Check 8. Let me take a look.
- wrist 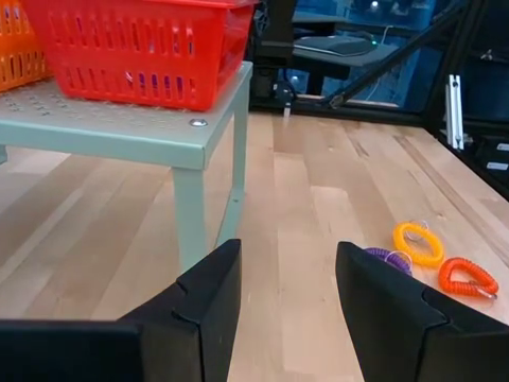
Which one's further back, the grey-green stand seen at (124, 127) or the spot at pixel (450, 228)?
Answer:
the spot at pixel (450, 228)
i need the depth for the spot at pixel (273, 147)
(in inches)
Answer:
about 23.9 inches
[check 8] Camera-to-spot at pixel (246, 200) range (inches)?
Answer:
about 17.4 inches
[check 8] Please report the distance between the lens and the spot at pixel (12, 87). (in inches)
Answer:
about 8.2 inches
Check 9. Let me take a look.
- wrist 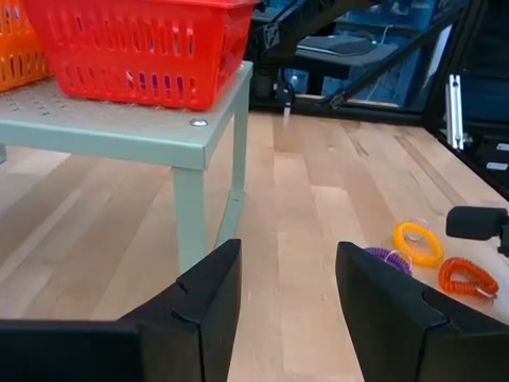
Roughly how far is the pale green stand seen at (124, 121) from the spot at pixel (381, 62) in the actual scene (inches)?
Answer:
about 28.9 inches
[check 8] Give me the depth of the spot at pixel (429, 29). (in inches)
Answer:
about 28.4 inches
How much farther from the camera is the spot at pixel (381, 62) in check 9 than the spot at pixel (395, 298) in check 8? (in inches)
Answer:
27.7 inches
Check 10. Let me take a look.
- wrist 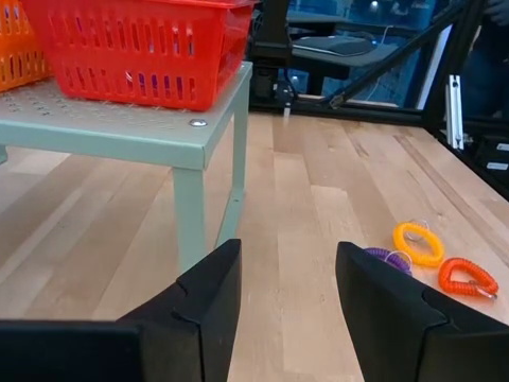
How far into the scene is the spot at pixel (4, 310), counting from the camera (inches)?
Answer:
about 10.3 inches
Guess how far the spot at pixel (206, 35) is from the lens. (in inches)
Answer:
about 6.8 inches
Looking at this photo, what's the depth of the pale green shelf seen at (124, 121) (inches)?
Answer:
about 7.1 inches
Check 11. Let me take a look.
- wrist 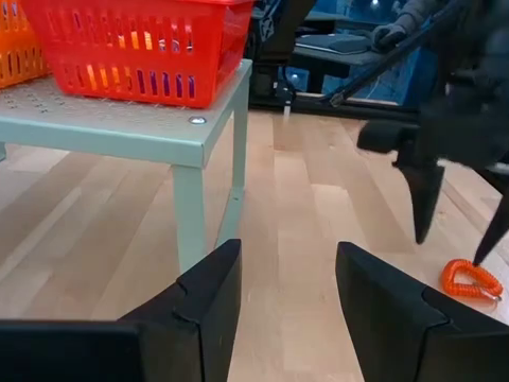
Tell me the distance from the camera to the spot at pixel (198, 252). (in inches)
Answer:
about 7.6 inches
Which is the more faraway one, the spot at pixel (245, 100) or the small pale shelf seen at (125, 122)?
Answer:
the spot at pixel (245, 100)
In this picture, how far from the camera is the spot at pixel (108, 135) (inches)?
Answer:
about 6.4 inches
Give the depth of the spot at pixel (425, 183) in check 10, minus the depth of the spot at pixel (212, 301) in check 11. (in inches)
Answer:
18.5 inches
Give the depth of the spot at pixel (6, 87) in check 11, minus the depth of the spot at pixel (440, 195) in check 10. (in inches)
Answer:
-11.8 inches
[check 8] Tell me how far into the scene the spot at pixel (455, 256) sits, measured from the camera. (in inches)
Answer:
about 14.8 inches
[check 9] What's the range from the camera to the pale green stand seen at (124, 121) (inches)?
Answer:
about 7.0 inches
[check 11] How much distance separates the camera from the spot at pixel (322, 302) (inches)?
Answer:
about 11.5 inches
